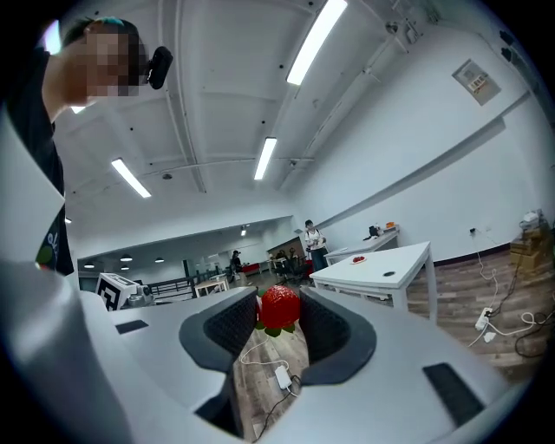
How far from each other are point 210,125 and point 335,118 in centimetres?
239.9

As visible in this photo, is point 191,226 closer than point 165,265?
Yes

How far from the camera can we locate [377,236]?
6.542 ft

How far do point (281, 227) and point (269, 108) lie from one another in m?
4.450

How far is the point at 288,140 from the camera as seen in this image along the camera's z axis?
2.702 metres

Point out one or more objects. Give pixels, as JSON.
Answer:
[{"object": "red strawberry", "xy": [280, 306]}]

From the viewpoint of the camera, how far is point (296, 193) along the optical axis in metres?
4.313

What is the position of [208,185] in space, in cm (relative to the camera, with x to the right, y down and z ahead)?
(-203.0, -105.7, 347.6)

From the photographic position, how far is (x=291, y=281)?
3956mm

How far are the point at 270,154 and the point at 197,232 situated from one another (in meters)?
2.802

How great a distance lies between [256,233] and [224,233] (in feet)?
5.139

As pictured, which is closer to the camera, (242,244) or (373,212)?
(373,212)

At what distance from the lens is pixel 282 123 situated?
6.829 ft

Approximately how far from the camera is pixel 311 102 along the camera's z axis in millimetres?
1863

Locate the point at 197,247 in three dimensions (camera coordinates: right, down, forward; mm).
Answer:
(-3701, 1192, 5370)

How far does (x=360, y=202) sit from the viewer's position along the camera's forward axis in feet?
7.586

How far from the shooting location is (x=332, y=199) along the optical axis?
2.964 m

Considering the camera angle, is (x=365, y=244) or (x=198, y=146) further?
(x=198, y=146)
